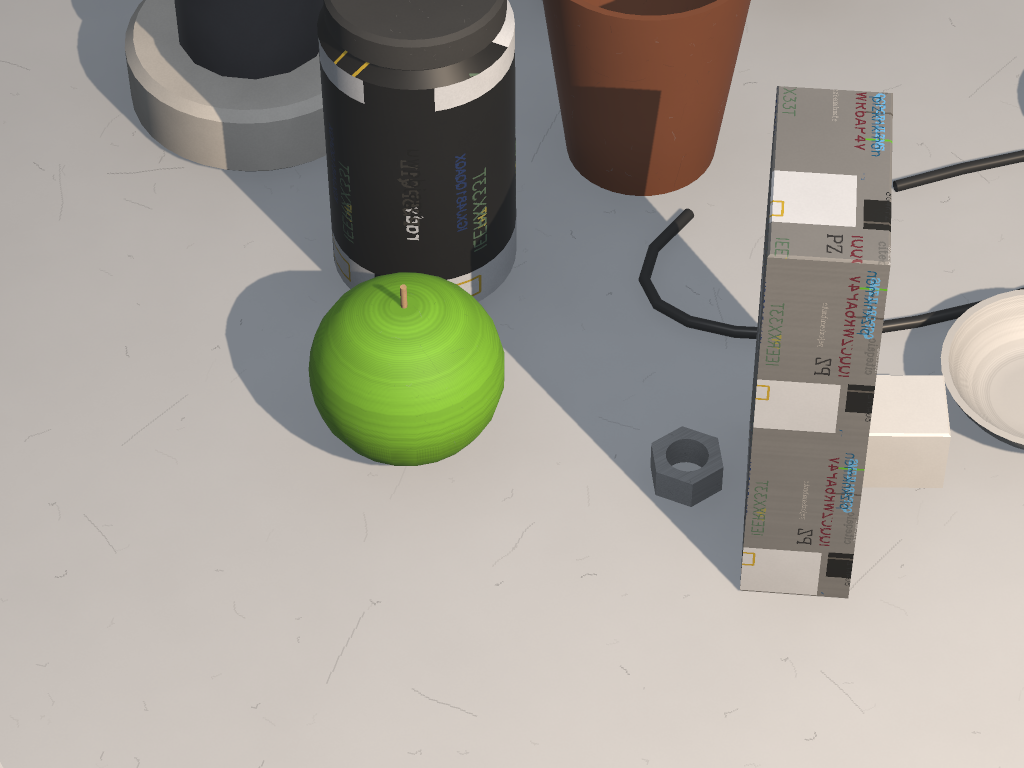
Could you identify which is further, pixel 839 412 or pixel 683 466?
pixel 683 466

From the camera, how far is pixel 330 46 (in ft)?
3.589

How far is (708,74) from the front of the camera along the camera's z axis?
1.173 metres

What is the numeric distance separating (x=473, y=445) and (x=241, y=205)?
0.547ft

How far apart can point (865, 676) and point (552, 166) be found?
291 millimetres

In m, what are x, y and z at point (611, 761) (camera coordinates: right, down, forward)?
(0.035, 0.133, 1.029)

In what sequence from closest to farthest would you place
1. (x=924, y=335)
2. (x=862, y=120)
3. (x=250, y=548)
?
1. (x=862, y=120)
2. (x=250, y=548)
3. (x=924, y=335)

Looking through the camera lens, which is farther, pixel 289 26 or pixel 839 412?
pixel 289 26

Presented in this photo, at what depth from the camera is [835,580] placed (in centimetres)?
107.0

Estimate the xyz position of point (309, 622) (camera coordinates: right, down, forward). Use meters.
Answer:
(-0.075, 0.088, 1.072)

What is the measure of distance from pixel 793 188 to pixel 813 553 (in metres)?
0.155

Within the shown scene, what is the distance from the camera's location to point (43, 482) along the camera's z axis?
1118 mm

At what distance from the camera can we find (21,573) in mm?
1088

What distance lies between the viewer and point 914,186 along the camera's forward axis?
1224mm

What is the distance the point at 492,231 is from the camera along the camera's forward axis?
1.152m

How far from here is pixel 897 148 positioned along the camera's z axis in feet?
4.077

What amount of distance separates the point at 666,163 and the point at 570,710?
0.269 meters

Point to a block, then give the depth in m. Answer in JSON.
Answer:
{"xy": [908, 433], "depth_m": 1.091}
